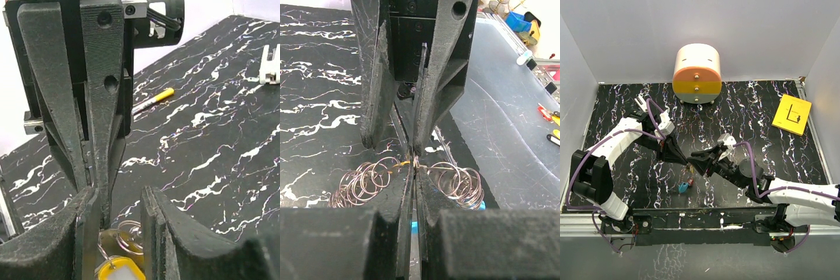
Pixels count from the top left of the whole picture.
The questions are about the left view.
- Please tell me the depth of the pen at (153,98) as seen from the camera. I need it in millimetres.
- Approximately 624 mm
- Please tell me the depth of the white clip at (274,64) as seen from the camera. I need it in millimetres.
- Approximately 558 mm
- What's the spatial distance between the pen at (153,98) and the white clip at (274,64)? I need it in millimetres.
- Approximately 230 mm
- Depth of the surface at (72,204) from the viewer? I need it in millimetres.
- Approximately 112 mm
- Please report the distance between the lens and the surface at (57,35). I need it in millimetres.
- Approximately 154 mm
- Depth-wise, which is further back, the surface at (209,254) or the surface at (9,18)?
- The surface at (9,18)
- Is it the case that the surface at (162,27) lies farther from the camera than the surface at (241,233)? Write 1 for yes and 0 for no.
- 0
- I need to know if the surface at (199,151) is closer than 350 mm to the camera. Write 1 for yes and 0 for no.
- 0
